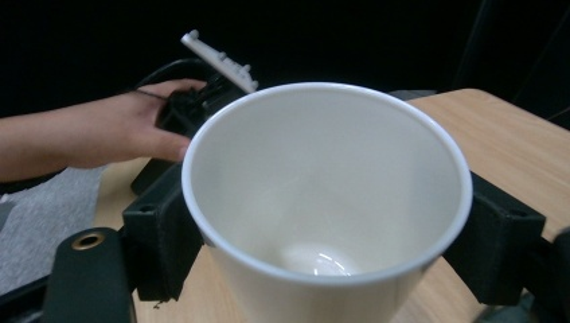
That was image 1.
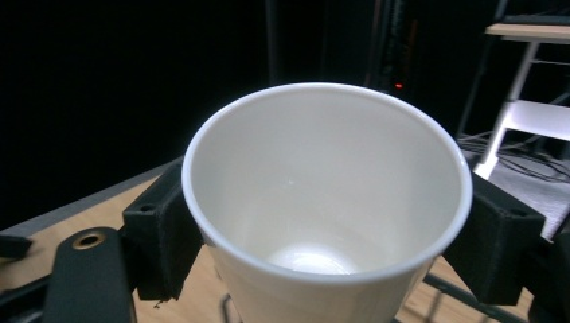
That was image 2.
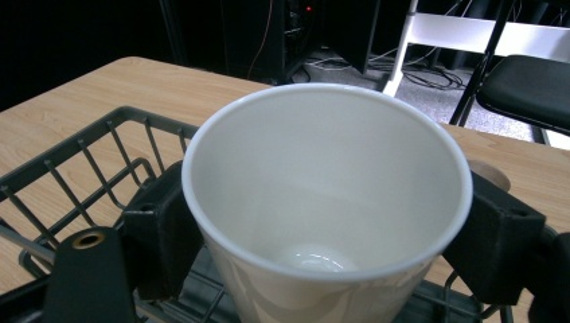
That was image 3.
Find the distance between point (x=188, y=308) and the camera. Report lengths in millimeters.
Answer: 168
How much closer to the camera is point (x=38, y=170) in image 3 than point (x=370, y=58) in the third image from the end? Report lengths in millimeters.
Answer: 1011
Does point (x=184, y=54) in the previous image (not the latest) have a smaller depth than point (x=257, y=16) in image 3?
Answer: Yep.
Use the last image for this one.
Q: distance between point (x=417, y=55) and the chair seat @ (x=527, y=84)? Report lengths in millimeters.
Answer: 1200
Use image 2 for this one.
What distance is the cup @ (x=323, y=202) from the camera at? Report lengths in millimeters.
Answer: 134
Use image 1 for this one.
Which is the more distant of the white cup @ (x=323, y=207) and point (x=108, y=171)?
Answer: point (x=108, y=171)
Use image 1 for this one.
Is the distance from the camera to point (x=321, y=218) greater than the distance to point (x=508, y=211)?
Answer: Yep.
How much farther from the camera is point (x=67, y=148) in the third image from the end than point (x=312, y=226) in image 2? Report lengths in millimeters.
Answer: 88
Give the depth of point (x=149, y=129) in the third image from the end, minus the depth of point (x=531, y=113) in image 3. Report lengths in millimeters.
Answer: -472
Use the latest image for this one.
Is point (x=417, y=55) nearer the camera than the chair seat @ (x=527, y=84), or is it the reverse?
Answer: chair seat @ (x=527, y=84)
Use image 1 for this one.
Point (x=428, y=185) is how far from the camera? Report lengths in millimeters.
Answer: 86
